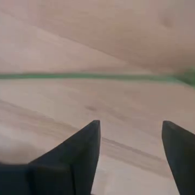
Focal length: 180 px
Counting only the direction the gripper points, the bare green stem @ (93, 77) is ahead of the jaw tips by 9.3cm.
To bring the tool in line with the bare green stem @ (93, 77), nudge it left.
